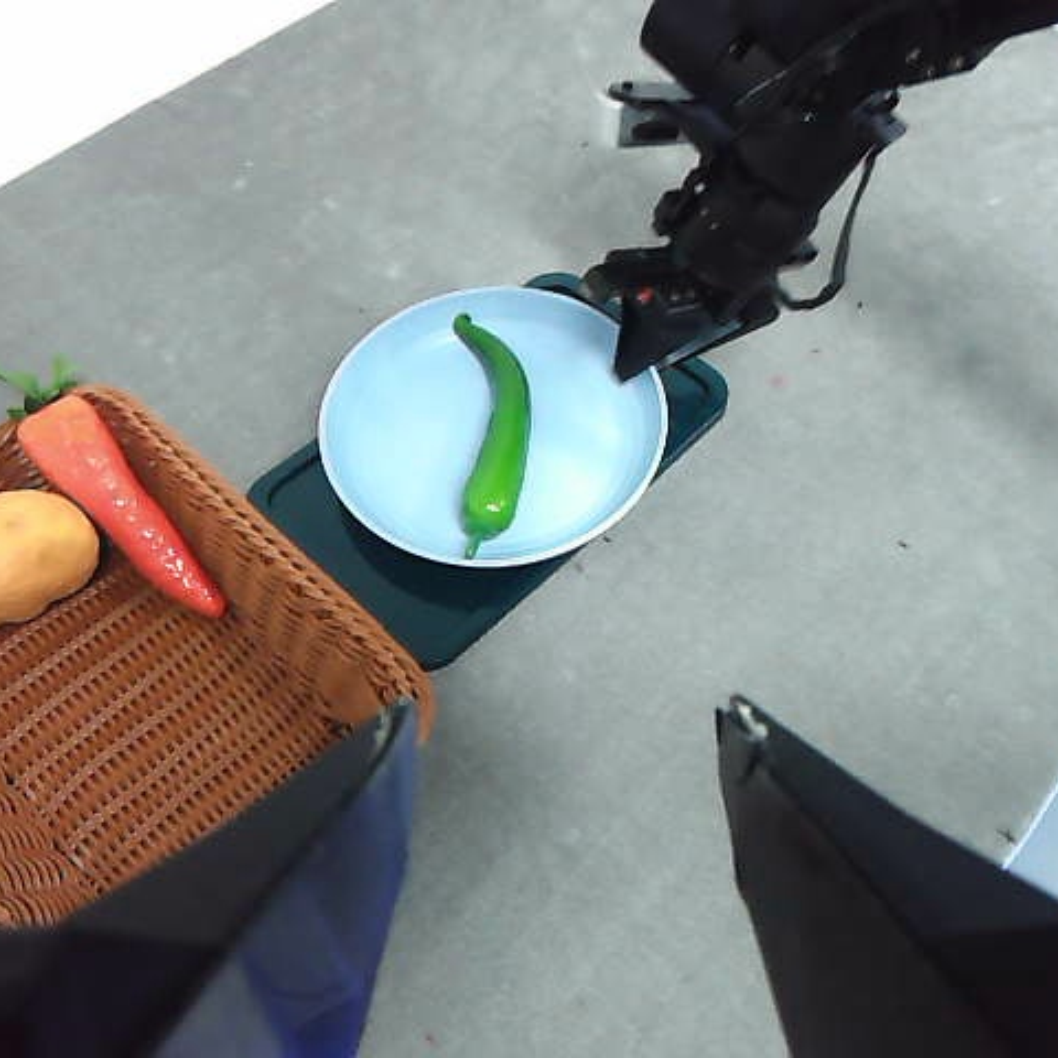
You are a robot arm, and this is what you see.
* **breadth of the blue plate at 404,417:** 8.0 in.
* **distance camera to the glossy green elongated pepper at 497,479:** 21.9 in.
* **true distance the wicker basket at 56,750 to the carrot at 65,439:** 6.1 in.
